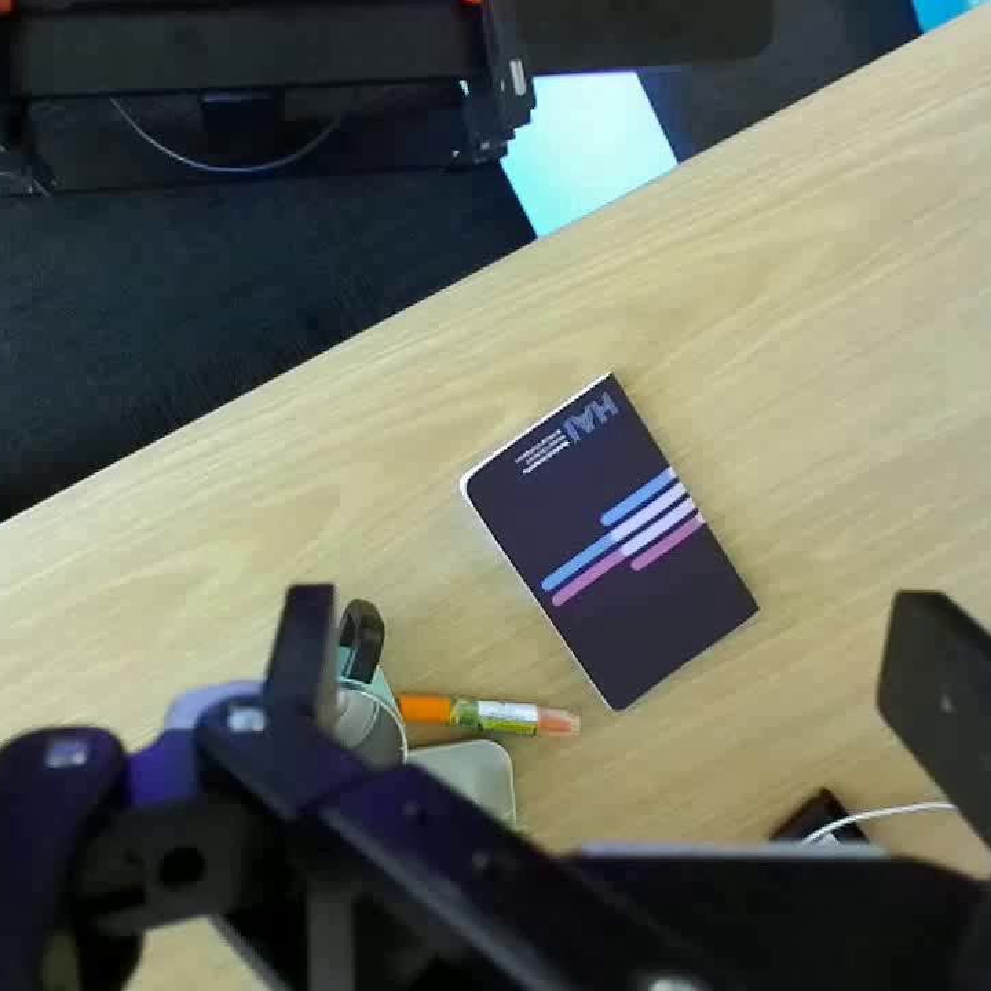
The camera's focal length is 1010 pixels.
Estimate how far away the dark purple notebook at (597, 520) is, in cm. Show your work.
Physical span: about 20.7 cm
Endpoints: (533, 426), (691, 659)
Apparent span = sqrt((691 - 533)^2 + (659 - 426)^2) = 282 px
Distance from the camera = focal length * physical span / apparent span = 1010 * 20.7 / 282 = 74.1 cm
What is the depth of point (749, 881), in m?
0.09
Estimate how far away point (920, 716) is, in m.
0.15
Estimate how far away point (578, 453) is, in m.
0.69
